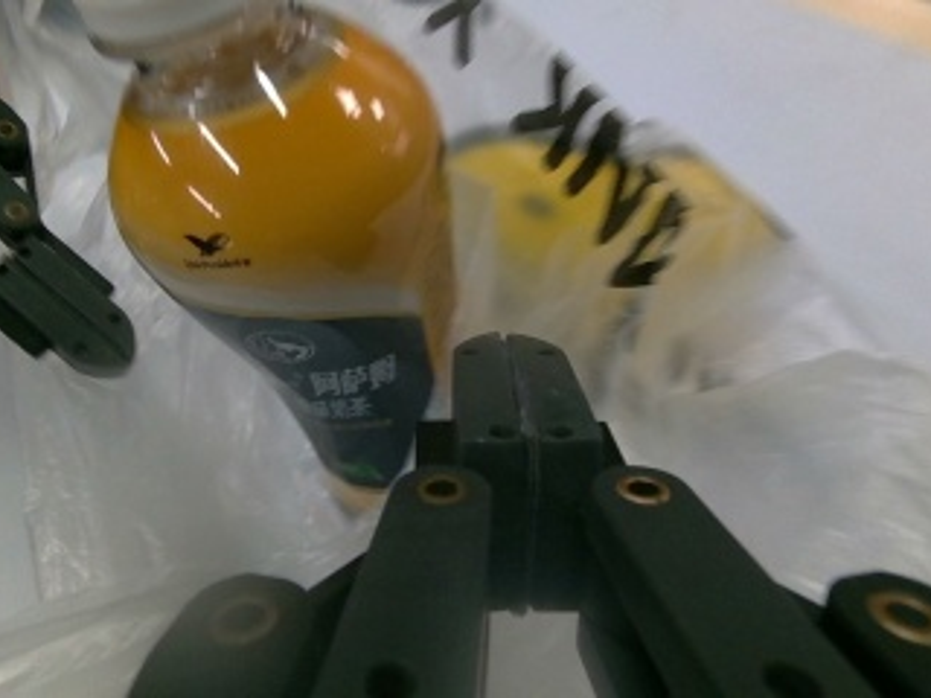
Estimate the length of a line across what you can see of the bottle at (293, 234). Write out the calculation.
Physical size ≈ 5.0 cm
Edges: (141, 260), (445, 210)
Size in the image = √((445 − 141)² + (260 − 210)²) = 308 px
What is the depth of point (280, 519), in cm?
20.8
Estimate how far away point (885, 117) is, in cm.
25.4
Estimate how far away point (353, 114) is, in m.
0.090
